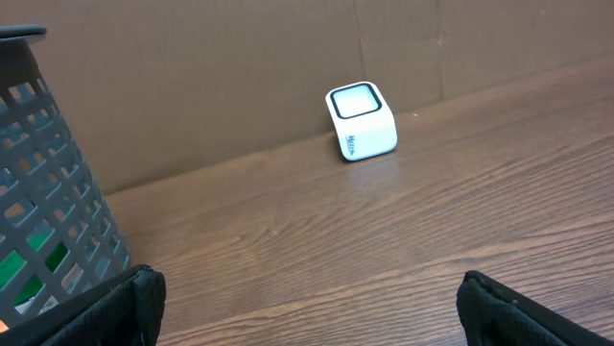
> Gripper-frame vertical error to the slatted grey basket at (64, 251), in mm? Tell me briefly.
Shift 97 mm down.
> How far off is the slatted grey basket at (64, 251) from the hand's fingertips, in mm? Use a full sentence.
From the fingertips, the distance to the slatted grey basket at (64, 251) comes to 258 mm.
